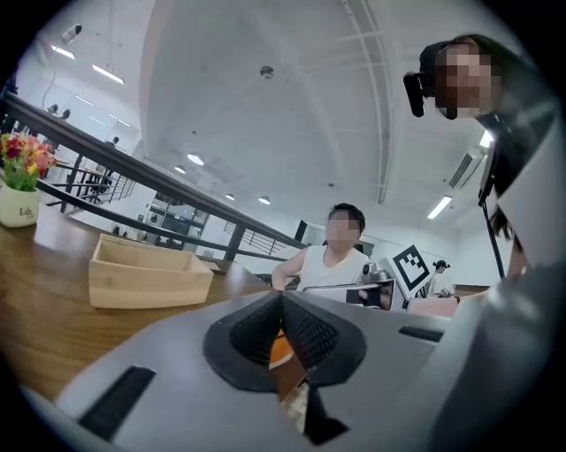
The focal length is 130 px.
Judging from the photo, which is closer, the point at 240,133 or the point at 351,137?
the point at 351,137

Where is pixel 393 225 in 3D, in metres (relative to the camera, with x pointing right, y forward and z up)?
(3.824, 3.784, 0.001)

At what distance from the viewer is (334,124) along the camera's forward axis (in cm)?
228.8

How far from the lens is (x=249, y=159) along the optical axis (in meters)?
4.25

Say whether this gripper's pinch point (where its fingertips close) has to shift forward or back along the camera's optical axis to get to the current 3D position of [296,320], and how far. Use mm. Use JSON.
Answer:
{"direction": "back", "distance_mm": 28}

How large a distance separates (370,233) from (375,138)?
10.215 ft

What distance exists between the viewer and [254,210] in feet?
22.57

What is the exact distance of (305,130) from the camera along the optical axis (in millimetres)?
2686

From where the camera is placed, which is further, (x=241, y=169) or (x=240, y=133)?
(x=241, y=169)

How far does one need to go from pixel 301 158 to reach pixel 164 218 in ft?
23.14

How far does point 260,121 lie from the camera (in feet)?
9.06

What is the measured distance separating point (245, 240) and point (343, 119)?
695.6 cm

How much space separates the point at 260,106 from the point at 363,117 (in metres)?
2.15

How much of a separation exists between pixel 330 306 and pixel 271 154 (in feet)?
14.28

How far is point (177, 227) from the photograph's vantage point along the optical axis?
20.097ft

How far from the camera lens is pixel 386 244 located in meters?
3.88

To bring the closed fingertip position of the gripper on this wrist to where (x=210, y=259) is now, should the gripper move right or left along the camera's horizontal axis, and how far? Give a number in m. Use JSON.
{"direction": "left", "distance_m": 0.328}

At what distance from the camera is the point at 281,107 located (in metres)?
2.28

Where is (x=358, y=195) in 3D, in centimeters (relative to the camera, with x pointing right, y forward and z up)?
(268.5, 425.3, 105.8)

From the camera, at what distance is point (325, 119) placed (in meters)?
2.26

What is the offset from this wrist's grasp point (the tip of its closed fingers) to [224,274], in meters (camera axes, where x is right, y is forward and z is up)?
(-0.231, 0.365, -0.138)

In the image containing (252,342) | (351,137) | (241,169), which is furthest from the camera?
(241,169)

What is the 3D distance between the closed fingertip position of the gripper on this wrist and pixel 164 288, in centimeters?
23.0

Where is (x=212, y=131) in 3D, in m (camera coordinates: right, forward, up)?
(-2.082, 3.267, 2.828)

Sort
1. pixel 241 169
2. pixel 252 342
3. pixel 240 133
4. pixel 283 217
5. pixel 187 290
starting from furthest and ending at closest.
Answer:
pixel 283 217 > pixel 241 169 > pixel 240 133 > pixel 187 290 > pixel 252 342

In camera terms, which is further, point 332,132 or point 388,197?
point 388,197

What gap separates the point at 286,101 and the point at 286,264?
3051mm
